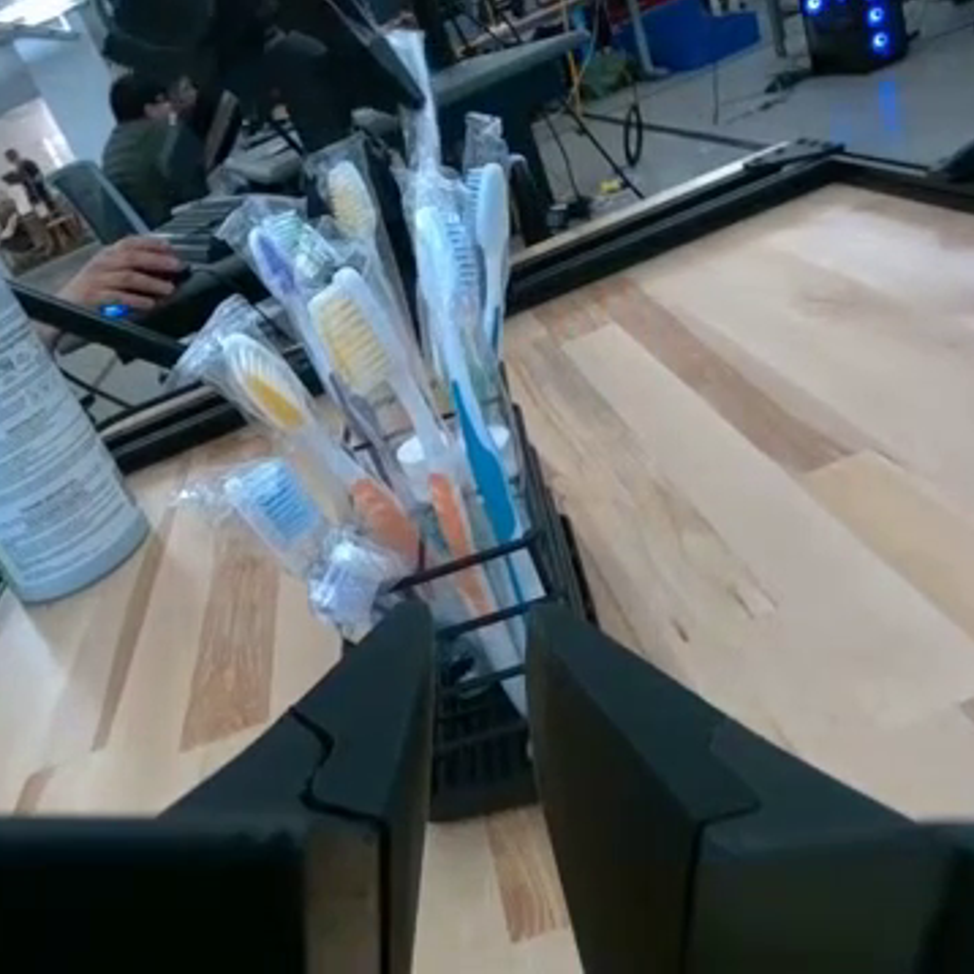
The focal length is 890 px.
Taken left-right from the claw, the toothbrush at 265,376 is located 1.8 inches left.
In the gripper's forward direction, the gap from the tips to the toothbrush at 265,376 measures 5.0 inches.
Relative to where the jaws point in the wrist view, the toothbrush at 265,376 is 0.1 inches up.
